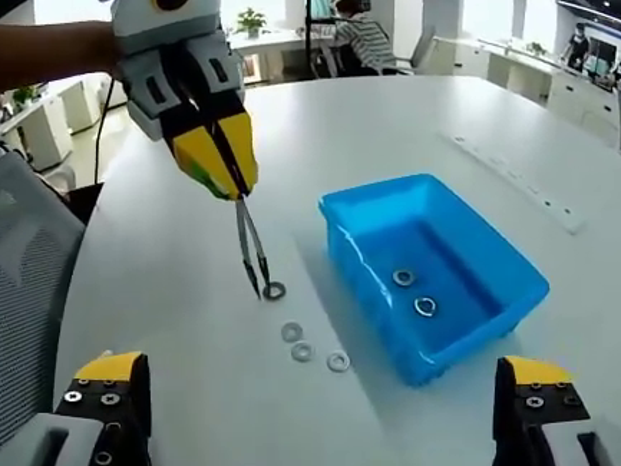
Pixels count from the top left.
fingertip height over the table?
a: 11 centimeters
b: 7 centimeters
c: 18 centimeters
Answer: b
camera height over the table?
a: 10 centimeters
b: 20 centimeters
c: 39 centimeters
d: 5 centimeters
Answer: b
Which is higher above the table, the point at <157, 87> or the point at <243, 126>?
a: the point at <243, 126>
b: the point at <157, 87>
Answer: b
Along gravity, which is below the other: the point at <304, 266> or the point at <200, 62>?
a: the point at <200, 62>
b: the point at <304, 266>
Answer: b
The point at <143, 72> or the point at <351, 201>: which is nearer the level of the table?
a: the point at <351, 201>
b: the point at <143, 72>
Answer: a
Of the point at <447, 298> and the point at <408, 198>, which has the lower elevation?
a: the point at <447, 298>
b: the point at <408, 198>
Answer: a
